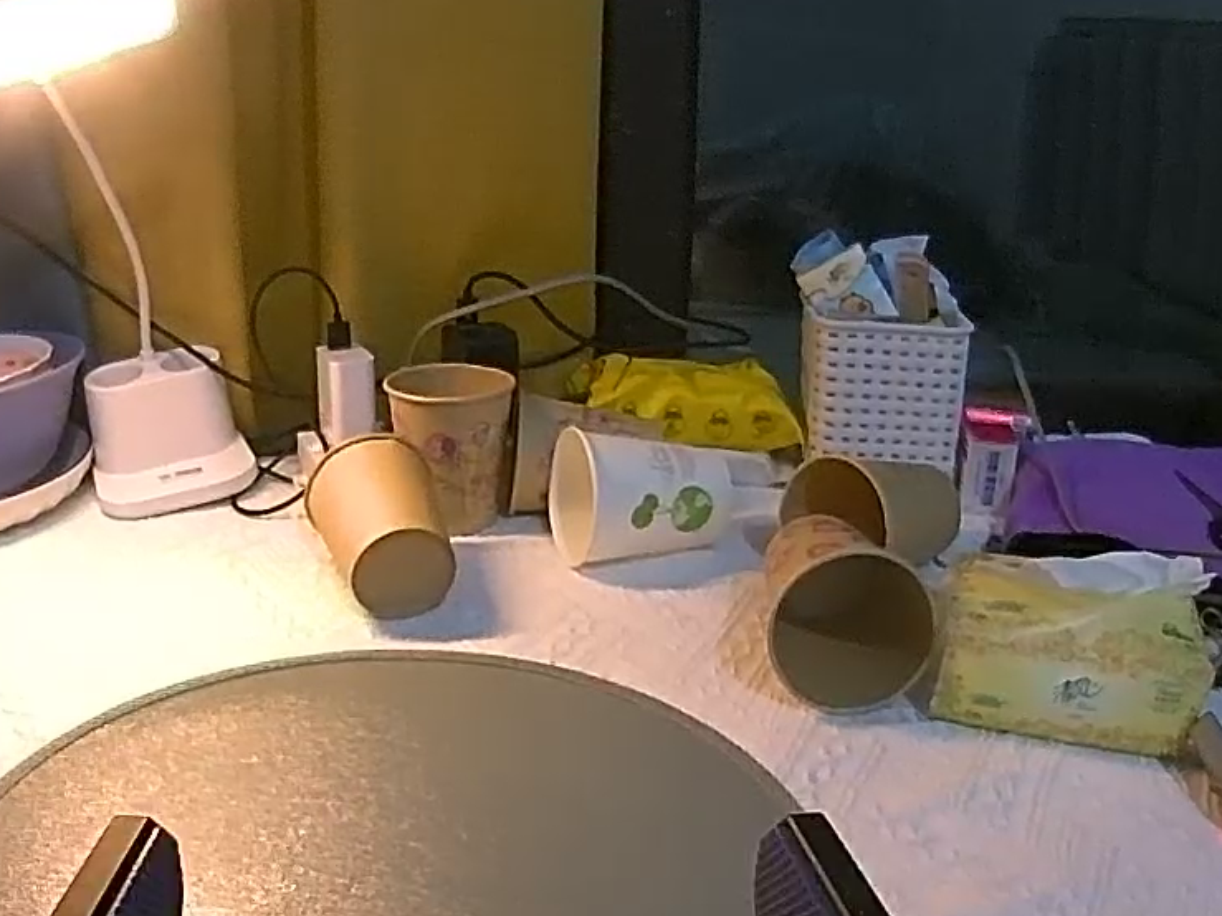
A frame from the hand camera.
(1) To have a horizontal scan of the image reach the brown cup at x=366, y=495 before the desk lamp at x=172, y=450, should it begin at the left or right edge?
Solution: Right
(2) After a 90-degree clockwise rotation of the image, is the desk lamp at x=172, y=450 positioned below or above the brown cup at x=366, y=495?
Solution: Above
